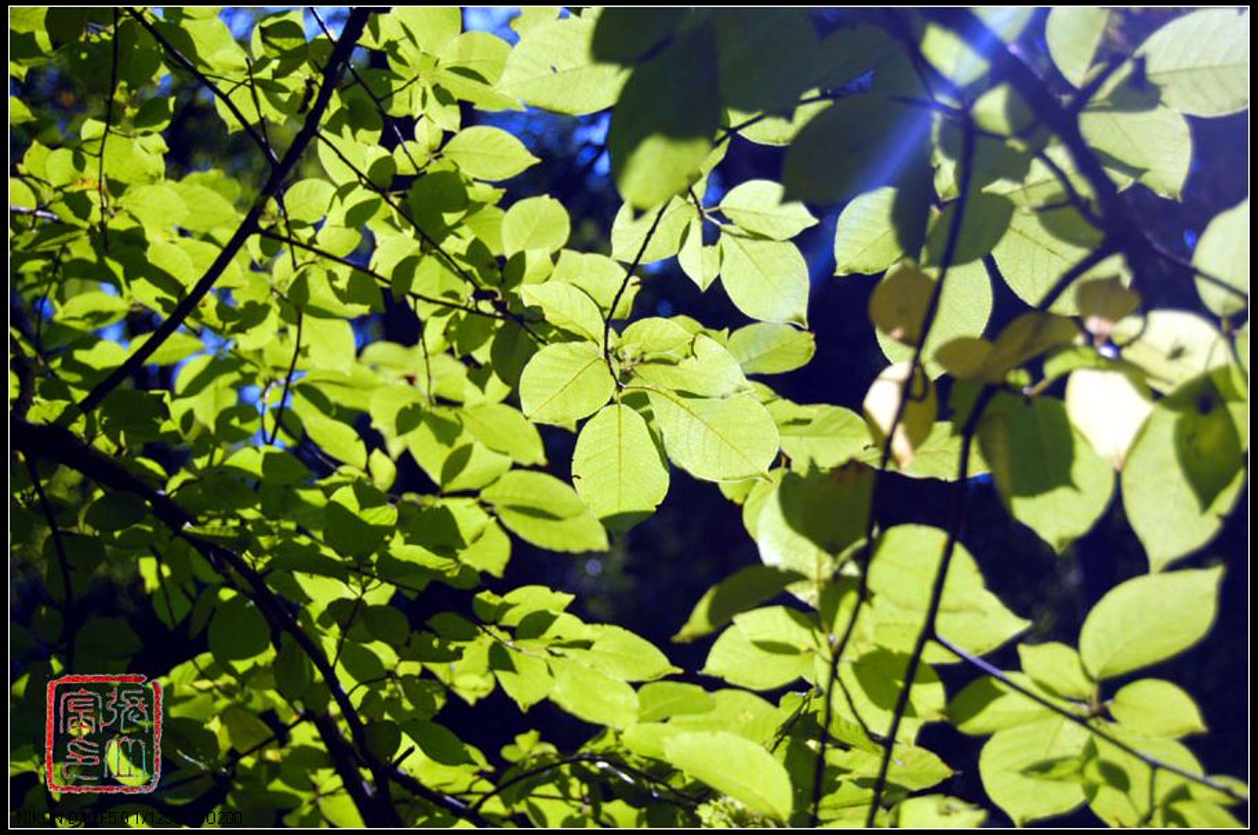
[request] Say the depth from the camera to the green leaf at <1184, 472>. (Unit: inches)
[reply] Its depth is about 20.1 in.
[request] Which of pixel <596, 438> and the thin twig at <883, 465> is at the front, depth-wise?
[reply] Pretty sure it's the thin twig at <883, 465>.
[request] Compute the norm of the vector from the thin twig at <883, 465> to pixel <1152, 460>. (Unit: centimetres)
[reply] It's about 11.9 cm.
